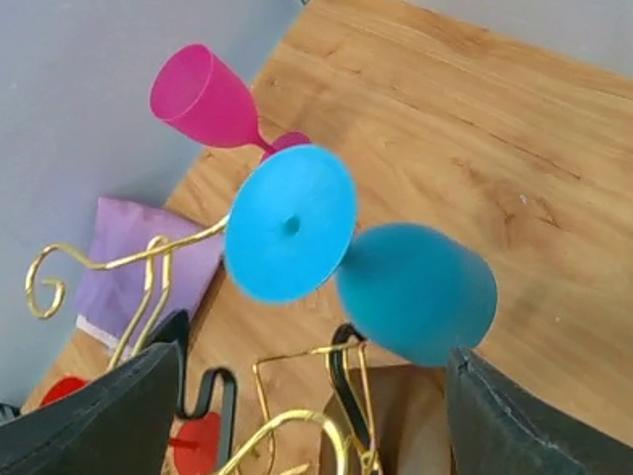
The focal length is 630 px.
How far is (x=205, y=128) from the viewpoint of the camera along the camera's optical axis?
24.02 inches

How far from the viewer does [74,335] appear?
2.761ft

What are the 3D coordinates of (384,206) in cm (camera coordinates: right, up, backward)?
(6.8, 3.0, -62.5)

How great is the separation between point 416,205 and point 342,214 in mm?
339

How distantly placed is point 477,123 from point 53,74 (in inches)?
19.11

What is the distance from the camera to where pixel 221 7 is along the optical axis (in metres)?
0.825

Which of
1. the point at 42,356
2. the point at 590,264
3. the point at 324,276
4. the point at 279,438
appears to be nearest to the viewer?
the point at 324,276

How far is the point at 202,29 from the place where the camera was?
823 mm

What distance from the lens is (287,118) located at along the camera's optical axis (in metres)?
0.761

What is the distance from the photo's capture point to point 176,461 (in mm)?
626

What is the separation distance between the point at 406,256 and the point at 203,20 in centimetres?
59.1

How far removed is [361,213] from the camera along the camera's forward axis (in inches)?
25.14

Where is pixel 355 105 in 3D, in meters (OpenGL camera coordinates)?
(0.043, 0.145, -0.704)

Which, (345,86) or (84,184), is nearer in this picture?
(345,86)

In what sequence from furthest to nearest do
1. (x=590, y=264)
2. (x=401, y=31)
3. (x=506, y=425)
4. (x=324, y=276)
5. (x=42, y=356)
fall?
(x=42, y=356)
(x=401, y=31)
(x=590, y=264)
(x=324, y=276)
(x=506, y=425)

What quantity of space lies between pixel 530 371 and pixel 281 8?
61.4 centimetres

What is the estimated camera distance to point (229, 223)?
0.308 m

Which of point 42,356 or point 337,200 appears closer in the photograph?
point 337,200

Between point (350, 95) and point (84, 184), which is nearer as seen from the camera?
point (350, 95)

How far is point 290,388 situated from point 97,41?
1.532ft

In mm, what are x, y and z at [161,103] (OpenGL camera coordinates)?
(-152, 131, -631)

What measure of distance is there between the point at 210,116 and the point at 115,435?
523 mm

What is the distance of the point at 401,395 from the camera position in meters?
0.522
